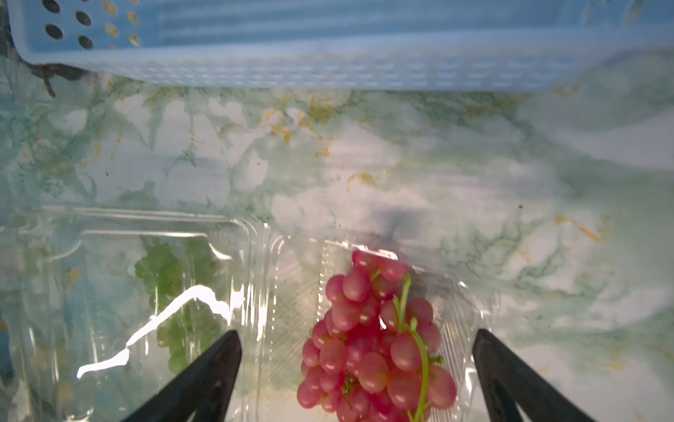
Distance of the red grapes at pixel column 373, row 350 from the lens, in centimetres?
14.9
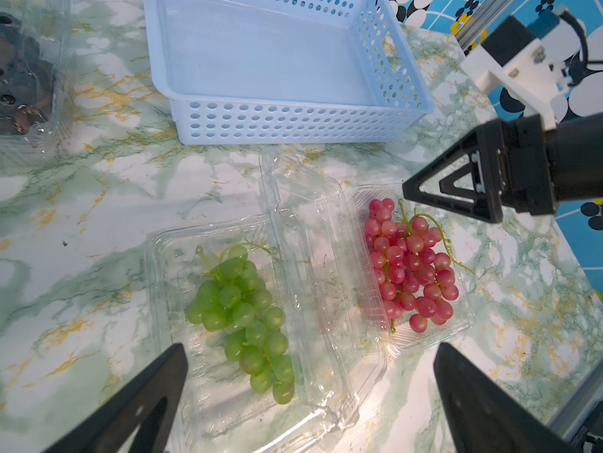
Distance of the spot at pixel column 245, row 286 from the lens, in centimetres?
23.9
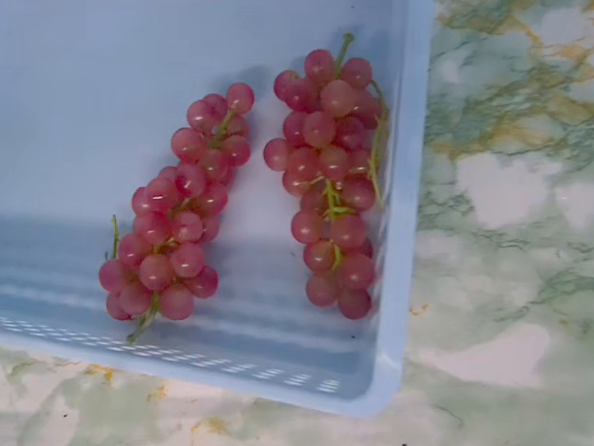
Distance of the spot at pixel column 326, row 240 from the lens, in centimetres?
30.4
